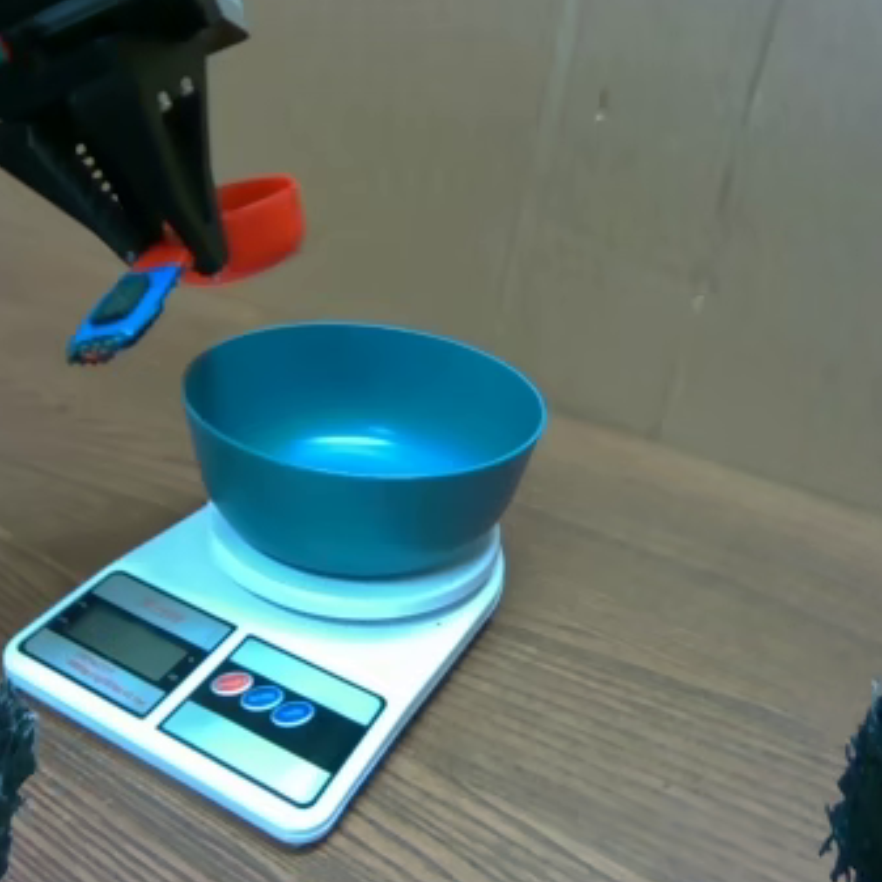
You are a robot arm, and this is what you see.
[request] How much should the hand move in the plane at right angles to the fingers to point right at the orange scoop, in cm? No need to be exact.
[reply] 7 cm left, 1 cm up
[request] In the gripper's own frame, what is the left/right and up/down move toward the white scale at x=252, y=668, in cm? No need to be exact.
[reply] 8 cm left, 16 cm down
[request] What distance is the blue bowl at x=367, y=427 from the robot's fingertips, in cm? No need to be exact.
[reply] 38 cm
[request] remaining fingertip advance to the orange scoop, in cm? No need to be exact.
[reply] 26 cm
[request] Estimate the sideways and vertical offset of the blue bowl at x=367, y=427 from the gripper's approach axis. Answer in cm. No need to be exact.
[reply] 5 cm left, 13 cm down
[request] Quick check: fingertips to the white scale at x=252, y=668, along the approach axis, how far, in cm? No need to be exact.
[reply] 19 cm
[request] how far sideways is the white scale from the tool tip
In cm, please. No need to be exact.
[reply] 8 cm left
